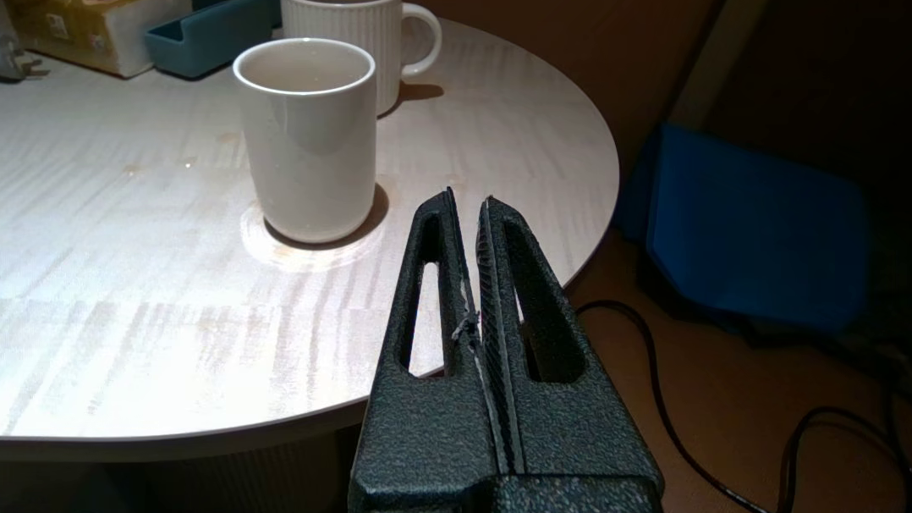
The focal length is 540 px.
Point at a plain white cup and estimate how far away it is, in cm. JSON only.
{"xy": [308, 138], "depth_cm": 26.6}
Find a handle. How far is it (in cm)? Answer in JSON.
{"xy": [437, 41], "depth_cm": 45.2}
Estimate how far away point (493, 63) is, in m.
0.558
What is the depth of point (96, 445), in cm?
23.0
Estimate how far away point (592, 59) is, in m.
0.770
